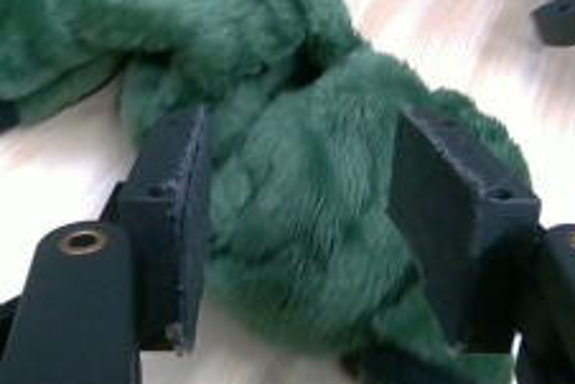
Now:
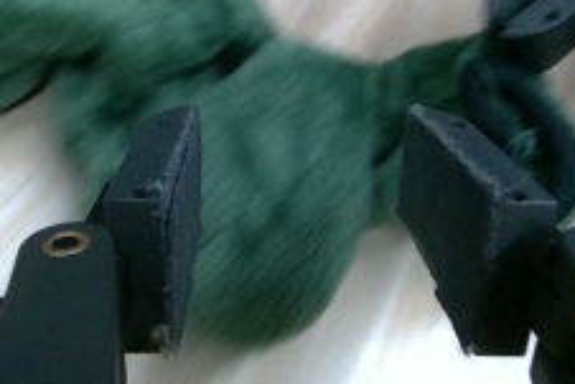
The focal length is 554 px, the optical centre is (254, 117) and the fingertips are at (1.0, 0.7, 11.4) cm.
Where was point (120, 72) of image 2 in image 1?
[197, 68]
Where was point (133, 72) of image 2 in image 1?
[210, 68]
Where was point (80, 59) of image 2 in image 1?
[157, 54]
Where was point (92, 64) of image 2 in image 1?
[169, 60]
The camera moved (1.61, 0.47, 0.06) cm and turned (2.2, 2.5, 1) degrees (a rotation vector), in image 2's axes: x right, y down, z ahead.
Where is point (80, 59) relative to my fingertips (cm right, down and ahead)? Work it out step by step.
Same point in image 1: (157, 54)
Lens distortion: small
With the camera's turn undone = (157, 54) rotated by (-2.2, -2.5, -1) degrees = (131, 77)
Disparity in x = 131 − 80 = 51 px
Pixels from centre = 131 − 254 = -123 px
Depth = (focal length × move right − pixels from centre × move ahead) ÷ disparity = (554 × 1.61 − (-123) × 0.06) ÷ 51 = (891.94 − (-7.38)) ÷ 51 = 899.32 ÷ 51 = 17.6 cm
Right of the camera = (x − centre x) × depth ÷ focal length = (80 − 254) × 17.6 ÷ 554 = -5.5 cm
Down from the camera = (y − centre y) × depth ÷ focal length = (59 − 117) × 17.6 ÷ 554 = -1.8 cm
Offset = (right, down, depth) − fingertips = (-5.5, -1.8, 17.6) − (1.0, 0.7, 11.4) = (-6.5, -2.5, 6.2) cm
Is that point where the fingertips would close? no
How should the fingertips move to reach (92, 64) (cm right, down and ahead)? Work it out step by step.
Same point in image 1: (169, 60)
Lens distortion: small
With the camera's turn undone = (169, 60) rotated by (-2.2, -2.5, -1) degrees = (144, 83)
Disparity in x = 144 − 92 = 52 px
Pixels from centre = 144 − 254 = -110 px
Depth = (focal length × move right − pixels from centre × move ahead) ÷ disparity = (554 × 1.61 − (-110) × 0.06) ÷ 52 = (891.94 − (-6.6)) ÷ 52 = 898.54 ÷ 52 = 17.3 cm
Right of the camera = (x − centre x) × depth ÷ focal length = (92 − 254) × 17.3 ÷ 554 = -5.1 cm
Down from the camera = (y − centre y) × depth ÷ focal length = (64 − 117) × 17.3 ÷ 554 = -1.7 cm
Offset = (right, down, depth) − fingertips = (-5.1, -1.7, 17.3) − (1.0, 0.7, 11.4) = (-6.1, -2.4, 5.9) cm
Is that point where the fingertips would close? no
